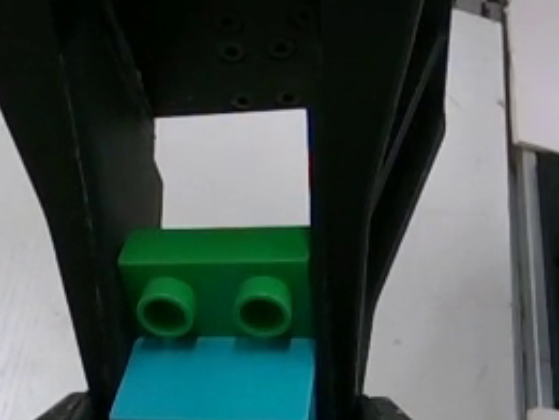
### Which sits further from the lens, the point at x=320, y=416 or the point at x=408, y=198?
the point at x=408, y=198

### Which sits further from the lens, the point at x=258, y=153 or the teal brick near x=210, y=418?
the point at x=258, y=153

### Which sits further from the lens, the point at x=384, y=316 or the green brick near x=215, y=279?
the point at x=384, y=316

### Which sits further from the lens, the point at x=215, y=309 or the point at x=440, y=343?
the point at x=440, y=343

